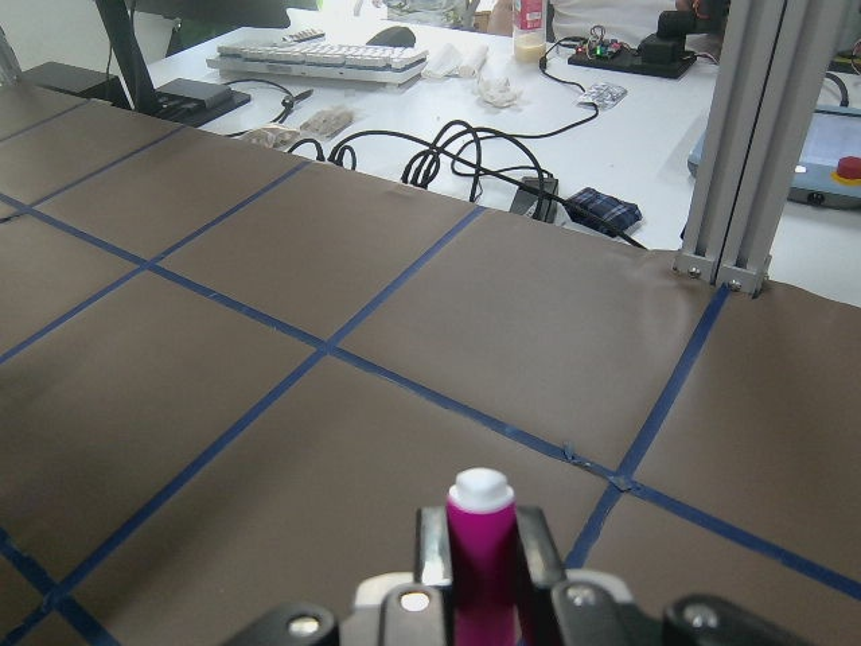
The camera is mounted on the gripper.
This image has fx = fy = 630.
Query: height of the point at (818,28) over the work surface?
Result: About 20.1 centimetres
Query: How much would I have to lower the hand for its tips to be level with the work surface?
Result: About 18.9 centimetres
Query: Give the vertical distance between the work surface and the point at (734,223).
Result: About 6.3 centimetres
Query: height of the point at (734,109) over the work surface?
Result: About 14.7 centimetres
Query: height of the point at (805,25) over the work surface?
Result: About 20.3 centimetres
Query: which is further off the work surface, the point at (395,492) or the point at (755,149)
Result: The point at (755,149)
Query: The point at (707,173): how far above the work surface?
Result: About 9.8 centimetres
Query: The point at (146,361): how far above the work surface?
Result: About 0.0 centimetres
